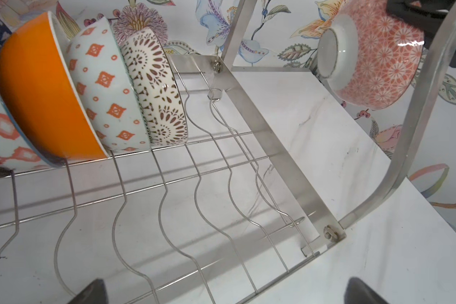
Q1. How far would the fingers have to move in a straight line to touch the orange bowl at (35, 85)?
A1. 6.5 in.

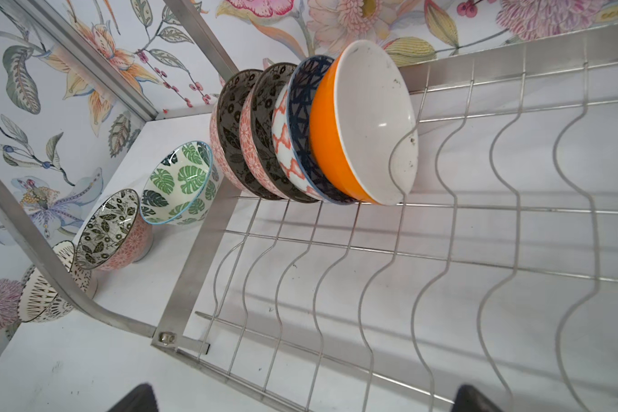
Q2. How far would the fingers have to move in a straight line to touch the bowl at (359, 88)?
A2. 8.5 in.

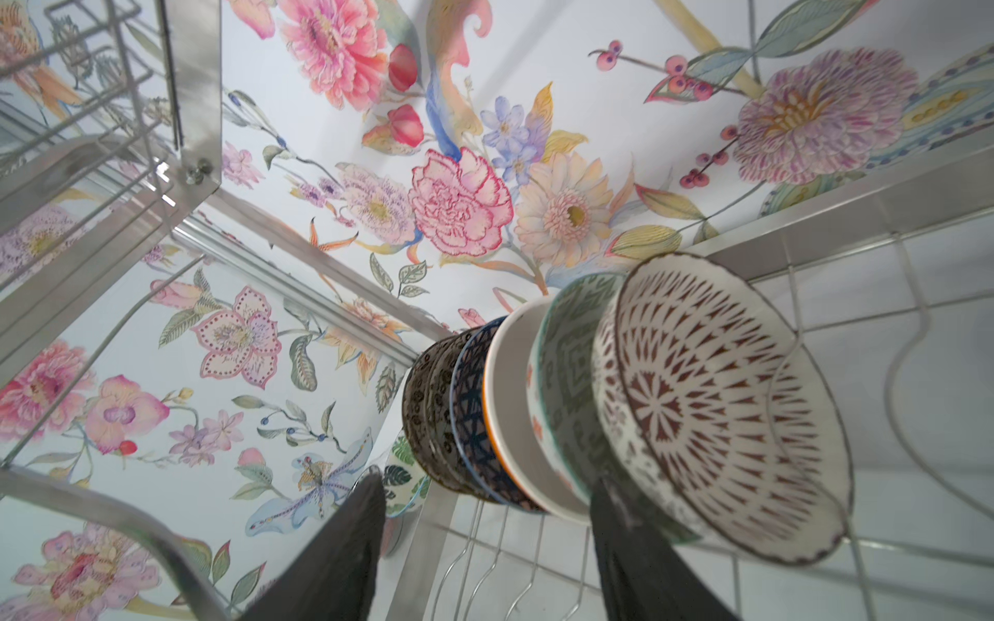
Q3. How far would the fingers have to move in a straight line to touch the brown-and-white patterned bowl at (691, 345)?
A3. 5.3 in.

